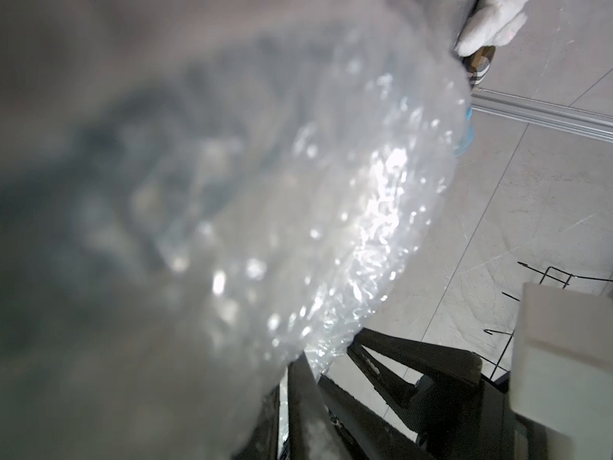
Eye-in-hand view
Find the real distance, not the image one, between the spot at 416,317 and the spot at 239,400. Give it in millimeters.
Approximately 766 millimeters.
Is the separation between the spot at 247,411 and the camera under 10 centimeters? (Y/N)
Y.
